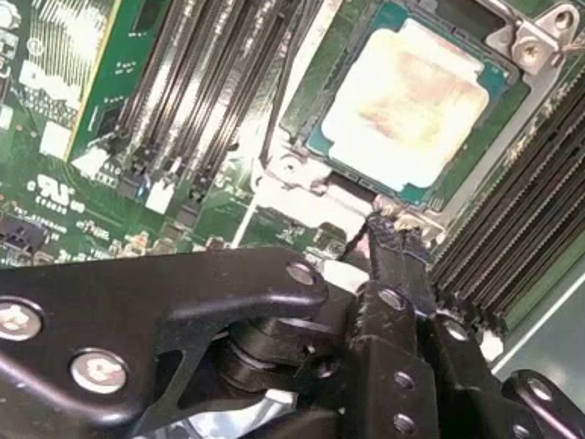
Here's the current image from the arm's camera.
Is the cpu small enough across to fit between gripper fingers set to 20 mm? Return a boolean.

false

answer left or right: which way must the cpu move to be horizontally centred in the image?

left

